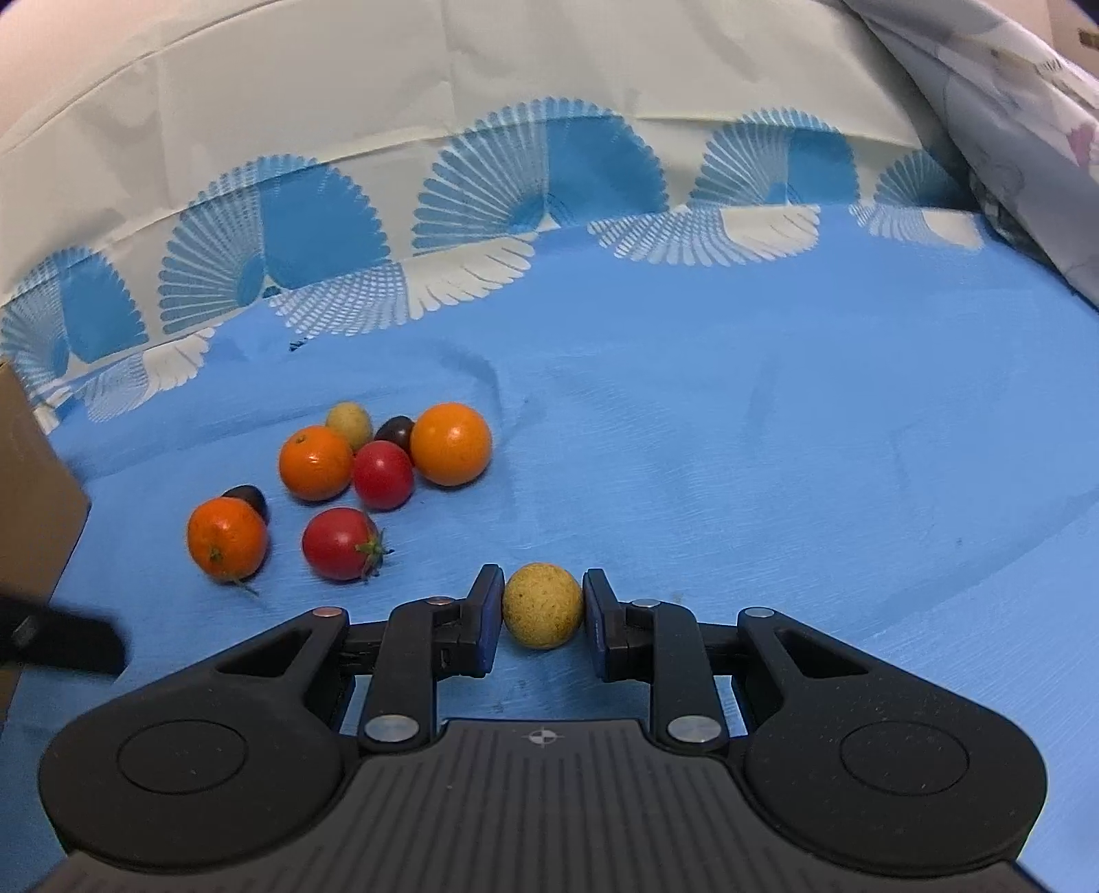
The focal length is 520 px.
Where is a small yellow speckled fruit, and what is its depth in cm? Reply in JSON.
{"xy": [543, 600], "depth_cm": 13.0}
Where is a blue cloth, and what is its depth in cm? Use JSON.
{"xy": [852, 435], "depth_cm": 21.7}
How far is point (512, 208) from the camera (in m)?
0.476
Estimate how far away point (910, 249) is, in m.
0.403
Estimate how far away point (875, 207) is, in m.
0.466
